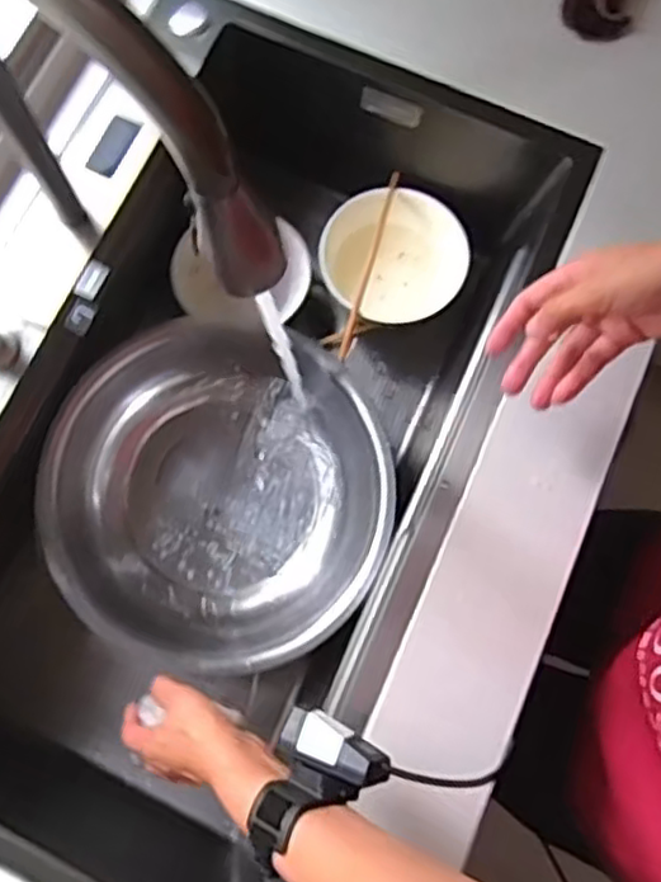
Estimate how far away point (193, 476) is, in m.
0.738
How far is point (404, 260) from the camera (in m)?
0.829
